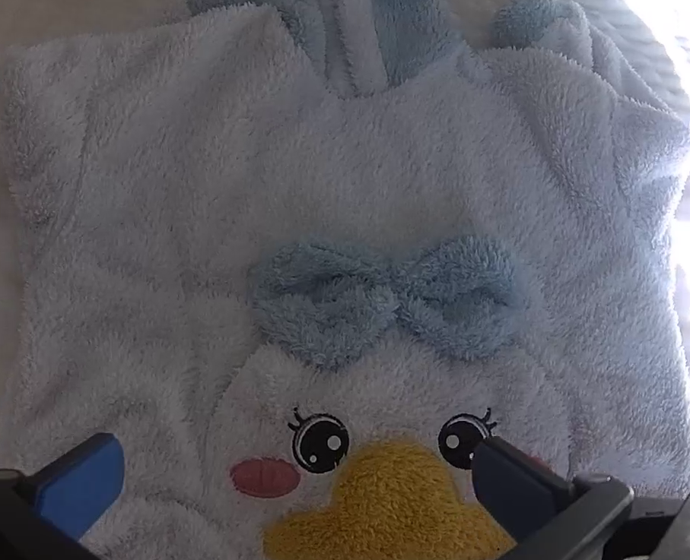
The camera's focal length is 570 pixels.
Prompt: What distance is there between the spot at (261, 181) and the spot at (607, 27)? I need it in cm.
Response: Estimated: 55.8 cm.

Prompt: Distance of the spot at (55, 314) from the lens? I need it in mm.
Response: It's about 409 mm away.

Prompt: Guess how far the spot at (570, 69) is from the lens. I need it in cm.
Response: It's 52.4 cm away.

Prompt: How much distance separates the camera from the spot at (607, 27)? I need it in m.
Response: It's 0.692 m away.

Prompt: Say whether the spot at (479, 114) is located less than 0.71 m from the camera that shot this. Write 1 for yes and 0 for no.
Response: 1

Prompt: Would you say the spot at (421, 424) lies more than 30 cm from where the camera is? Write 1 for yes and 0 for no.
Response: 1

